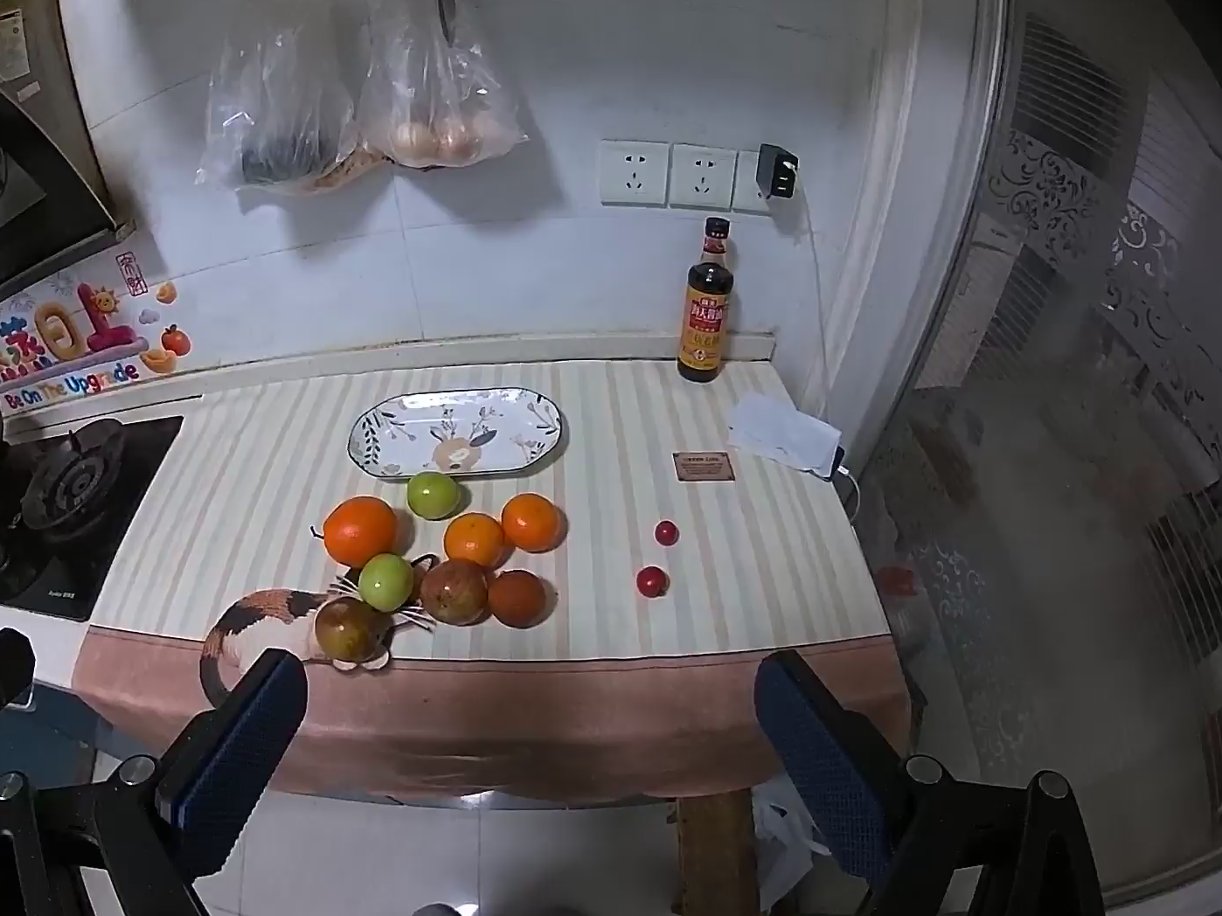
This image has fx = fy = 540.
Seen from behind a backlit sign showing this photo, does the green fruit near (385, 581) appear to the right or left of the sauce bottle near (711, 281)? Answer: Right.
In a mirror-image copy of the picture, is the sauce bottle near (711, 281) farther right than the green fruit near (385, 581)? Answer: No.
